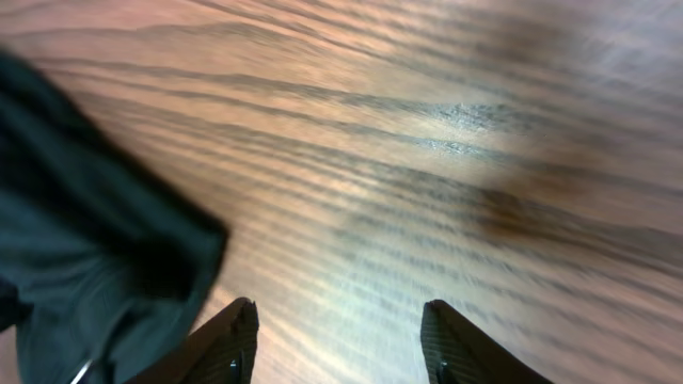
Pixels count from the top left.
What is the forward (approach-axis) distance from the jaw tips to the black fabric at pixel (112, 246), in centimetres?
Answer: 6.9 cm
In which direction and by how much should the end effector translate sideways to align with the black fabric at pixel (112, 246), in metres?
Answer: left by 0.111 m
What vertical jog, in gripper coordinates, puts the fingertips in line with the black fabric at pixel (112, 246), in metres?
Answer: down by 0.024 m
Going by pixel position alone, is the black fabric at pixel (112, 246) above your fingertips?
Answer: yes
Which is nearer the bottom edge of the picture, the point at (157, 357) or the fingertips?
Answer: the point at (157, 357)
